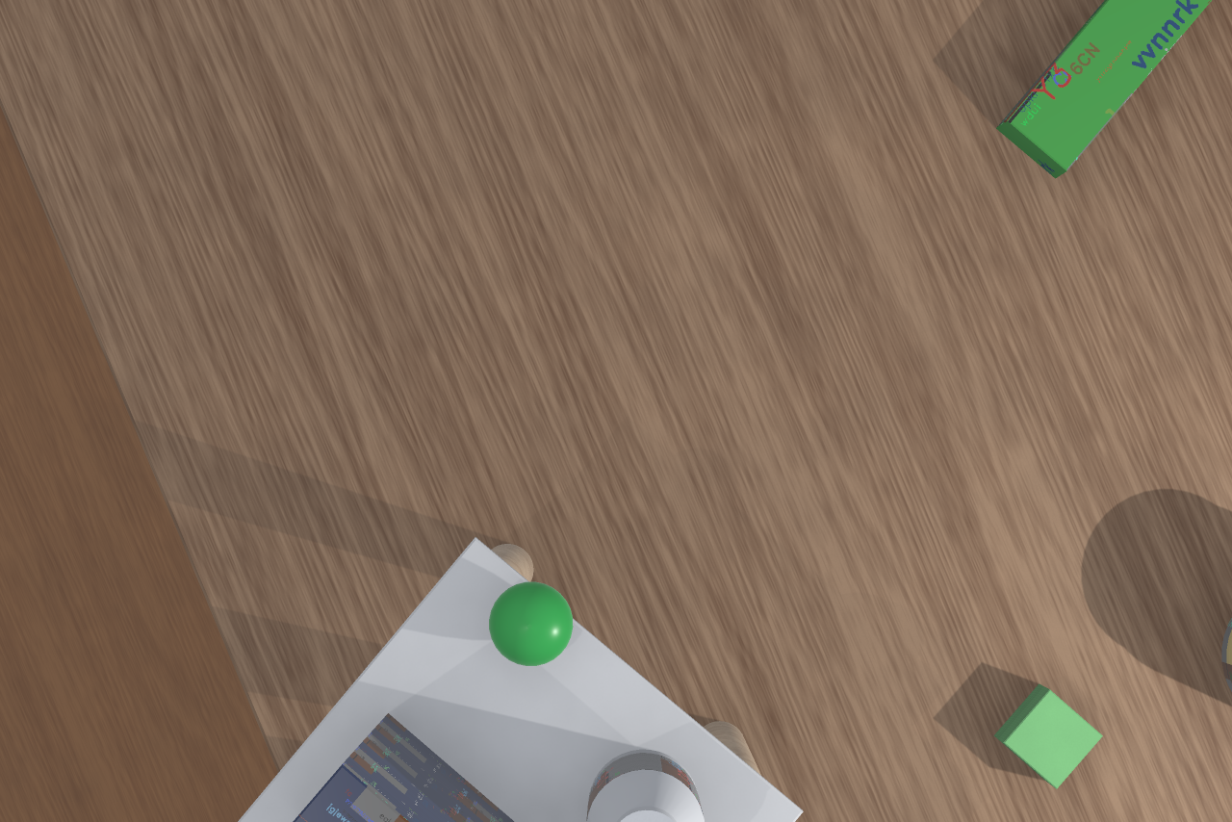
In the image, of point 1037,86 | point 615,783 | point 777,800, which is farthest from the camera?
point 1037,86

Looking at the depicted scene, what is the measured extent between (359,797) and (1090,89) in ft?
2.192

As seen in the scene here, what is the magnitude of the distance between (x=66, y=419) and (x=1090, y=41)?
46.16 inches

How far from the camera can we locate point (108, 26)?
1.524 metres

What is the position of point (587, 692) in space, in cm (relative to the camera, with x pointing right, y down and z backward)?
(-1.3, 12.8, -122.5)

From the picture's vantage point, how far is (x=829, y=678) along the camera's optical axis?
1.517 m

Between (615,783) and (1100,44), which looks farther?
(1100,44)

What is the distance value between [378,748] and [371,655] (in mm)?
403

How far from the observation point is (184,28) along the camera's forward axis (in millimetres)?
1524

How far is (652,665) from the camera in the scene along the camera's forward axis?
4.978 feet

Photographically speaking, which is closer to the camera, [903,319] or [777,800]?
[777,800]

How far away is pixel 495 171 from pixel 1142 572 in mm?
428

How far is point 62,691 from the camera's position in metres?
2.363

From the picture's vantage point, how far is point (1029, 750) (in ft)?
4.848

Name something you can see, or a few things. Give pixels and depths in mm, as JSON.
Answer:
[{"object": "ball", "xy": [530, 624], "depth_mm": 1188}]

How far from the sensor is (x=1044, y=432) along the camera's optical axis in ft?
4.985

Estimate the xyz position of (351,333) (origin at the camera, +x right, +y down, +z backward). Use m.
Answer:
(-0.149, -0.044, -1.521)

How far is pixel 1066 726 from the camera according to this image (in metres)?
1.478
